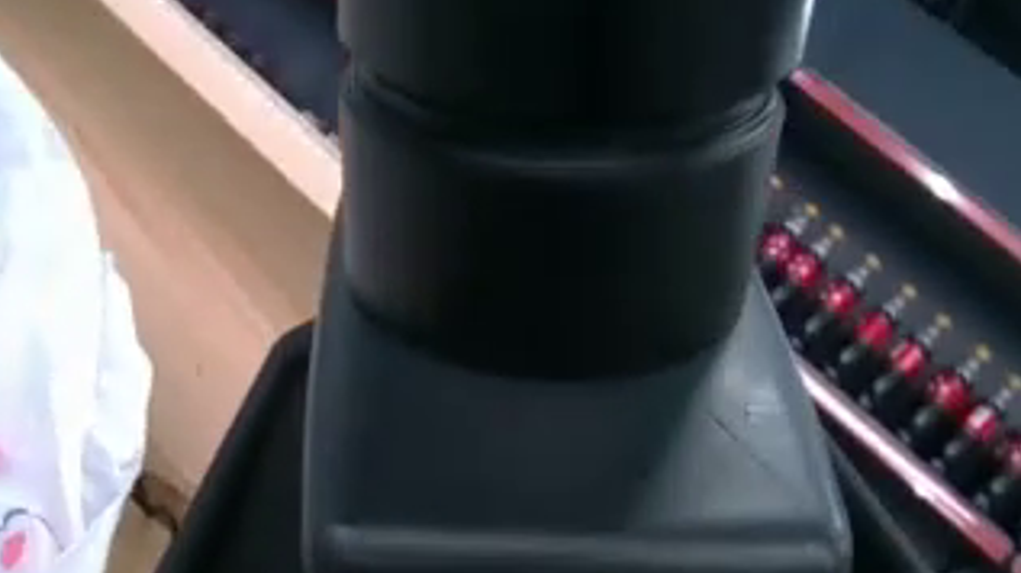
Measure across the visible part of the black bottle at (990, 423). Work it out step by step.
Real span ≈ 21.3 cm
Endpoints: (949, 481), (1020, 382)
Apparent span = √((1020 - 949)² + (481 - 382)²) = 122 px
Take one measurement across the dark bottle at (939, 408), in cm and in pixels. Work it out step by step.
Real span ≈ 20.6 cm
Endpoints: (916, 448), (975, 349)
Apparent span = √((975 - 916)² + (448 - 349)²) = 115 px
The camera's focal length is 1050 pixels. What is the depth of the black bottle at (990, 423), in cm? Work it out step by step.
Depth = focal length · real span / apparent span = 1050 · 21.3 / 122 = 183.3 cm
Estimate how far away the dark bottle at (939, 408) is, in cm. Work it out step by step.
Depth = focal length · real span / apparent span = 1050 · 20.6 / 115 = 188.1 cm
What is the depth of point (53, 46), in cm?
58.5
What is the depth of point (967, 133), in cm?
195.9
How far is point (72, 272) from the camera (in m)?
0.36
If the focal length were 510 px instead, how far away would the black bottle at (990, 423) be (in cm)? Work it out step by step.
Depth = focal length · real span / apparent span = 510 · 21.3 / 122 = 89.0 cm
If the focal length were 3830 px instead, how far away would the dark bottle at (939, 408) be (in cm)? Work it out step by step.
Depth = focal length · real span / apparent span = 3830 · 20.6 / 115 = 686.1 cm
